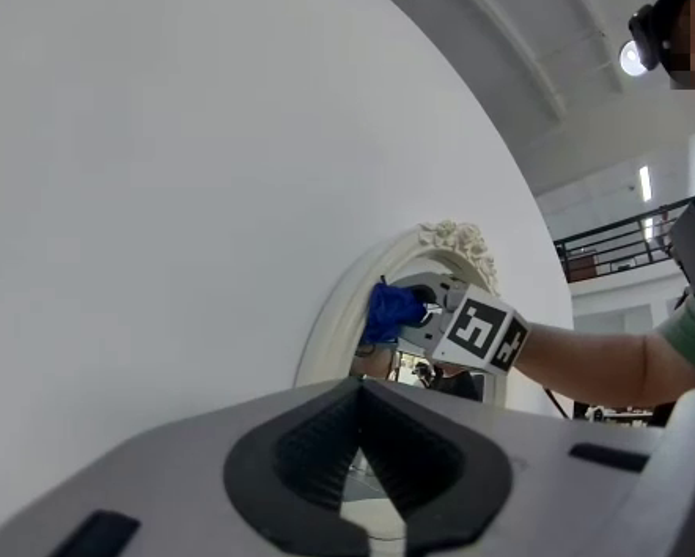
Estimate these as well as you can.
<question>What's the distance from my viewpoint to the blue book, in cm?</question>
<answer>Not found</answer>
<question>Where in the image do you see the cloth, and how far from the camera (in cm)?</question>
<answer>(393, 313), 31.7 centimetres</answer>
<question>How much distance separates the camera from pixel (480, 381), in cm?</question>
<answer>Around 50.6 centimetres</answer>
